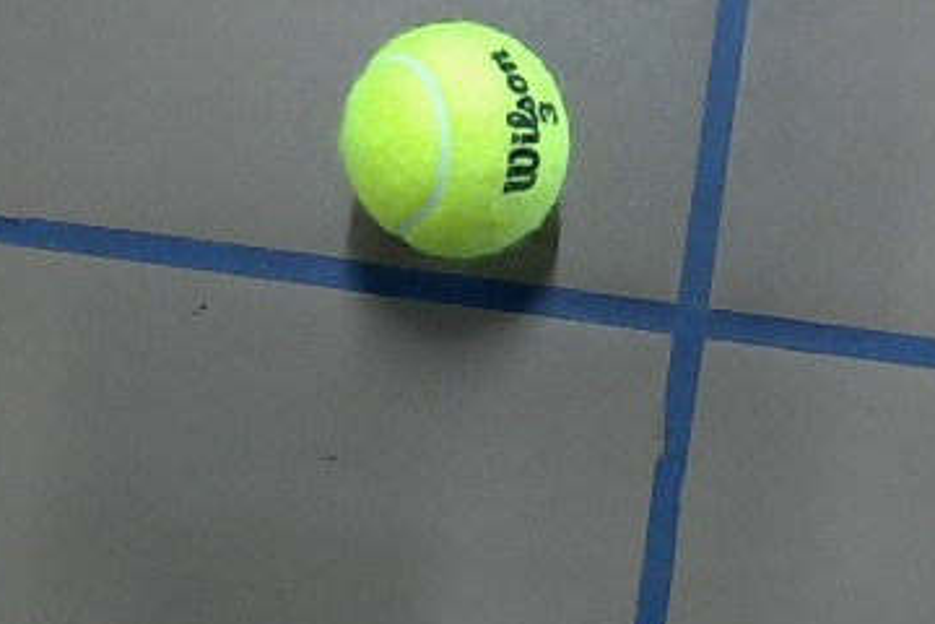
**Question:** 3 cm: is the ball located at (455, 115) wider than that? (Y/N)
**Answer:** Y

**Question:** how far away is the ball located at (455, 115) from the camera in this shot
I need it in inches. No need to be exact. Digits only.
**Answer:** 13

